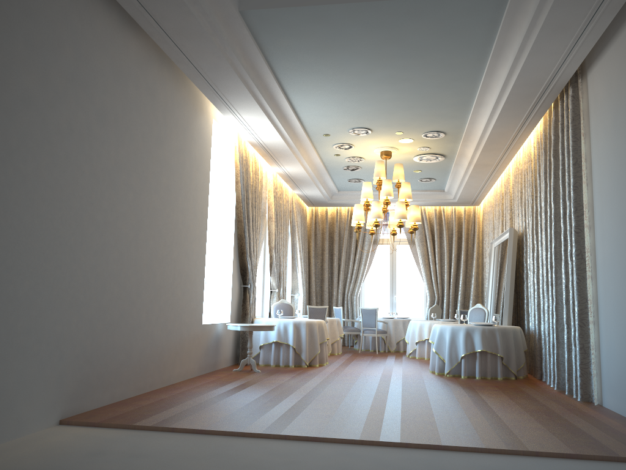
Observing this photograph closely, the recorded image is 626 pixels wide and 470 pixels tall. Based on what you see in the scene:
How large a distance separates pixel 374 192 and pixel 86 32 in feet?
34.5

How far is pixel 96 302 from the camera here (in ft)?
18.0

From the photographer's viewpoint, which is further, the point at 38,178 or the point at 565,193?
the point at 565,193

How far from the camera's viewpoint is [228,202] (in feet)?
32.8

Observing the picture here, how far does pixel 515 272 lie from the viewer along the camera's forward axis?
10699 mm

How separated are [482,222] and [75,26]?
1266 cm

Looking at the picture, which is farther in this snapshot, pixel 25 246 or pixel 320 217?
pixel 320 217

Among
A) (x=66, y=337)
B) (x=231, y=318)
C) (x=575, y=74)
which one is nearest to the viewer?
(x=66, y=337)

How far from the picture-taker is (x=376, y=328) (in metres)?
13.2

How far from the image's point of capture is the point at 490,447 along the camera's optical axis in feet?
14.2

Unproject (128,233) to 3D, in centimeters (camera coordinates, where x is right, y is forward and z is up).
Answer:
(-208, 610, 2)

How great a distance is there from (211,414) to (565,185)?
562cm

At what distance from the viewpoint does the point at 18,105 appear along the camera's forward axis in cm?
436

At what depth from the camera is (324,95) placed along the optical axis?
8398mm

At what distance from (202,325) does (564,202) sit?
5.58 m

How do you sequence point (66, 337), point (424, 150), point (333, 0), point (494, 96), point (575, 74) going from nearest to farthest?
point (66, 337)
point (333, 0)
point (575, 74)
point (494, 96)
point (424, 150)

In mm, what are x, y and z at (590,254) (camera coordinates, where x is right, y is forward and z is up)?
(3494, 6817, -250)

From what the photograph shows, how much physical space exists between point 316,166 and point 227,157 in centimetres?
283

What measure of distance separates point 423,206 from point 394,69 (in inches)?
345

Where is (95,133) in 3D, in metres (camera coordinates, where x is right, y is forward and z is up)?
(-2.19, 5.44, 1.02)

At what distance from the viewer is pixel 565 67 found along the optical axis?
6626 mm

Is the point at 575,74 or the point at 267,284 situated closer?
the point at 575,74

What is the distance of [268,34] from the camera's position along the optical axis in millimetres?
6555
